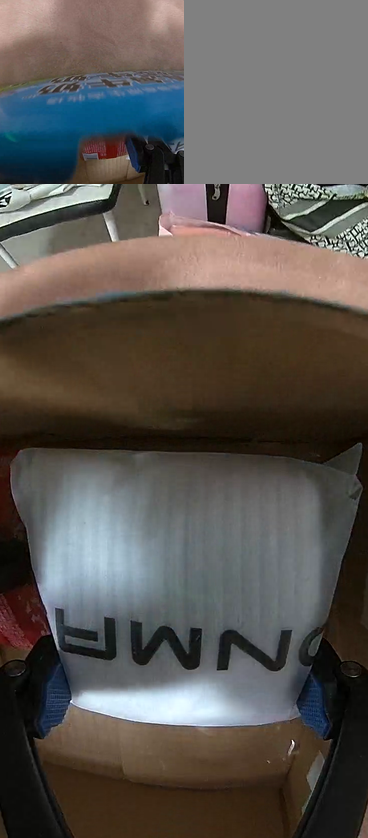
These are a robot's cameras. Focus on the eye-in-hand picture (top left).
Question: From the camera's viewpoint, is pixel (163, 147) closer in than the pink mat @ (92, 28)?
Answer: yes

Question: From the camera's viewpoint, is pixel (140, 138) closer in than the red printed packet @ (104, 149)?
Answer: yes

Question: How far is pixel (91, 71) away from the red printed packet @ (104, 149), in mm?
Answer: roughly 88 mm

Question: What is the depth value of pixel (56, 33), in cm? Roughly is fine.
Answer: roughly 11 cm

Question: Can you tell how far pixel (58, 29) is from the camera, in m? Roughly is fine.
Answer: roughly 0.11 m

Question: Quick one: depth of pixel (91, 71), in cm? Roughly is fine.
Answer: roughly 13 cm

